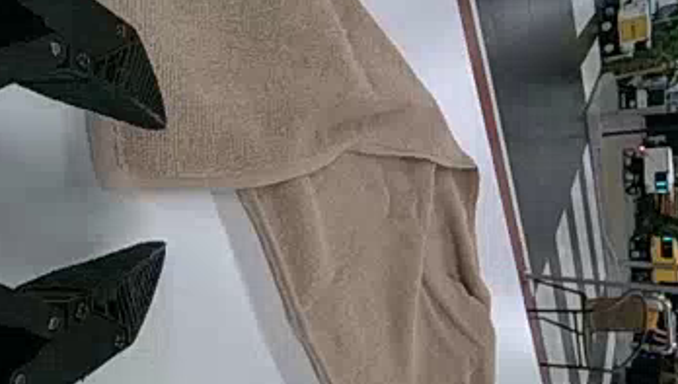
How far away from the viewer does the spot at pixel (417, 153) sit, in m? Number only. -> 0.380
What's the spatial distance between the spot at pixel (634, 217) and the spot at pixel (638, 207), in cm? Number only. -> 26.6
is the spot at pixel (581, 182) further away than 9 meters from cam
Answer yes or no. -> No.
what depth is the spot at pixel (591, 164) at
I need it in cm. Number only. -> 606.9
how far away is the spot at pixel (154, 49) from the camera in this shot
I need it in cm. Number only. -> 20.3
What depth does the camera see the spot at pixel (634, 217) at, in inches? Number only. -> 350.3
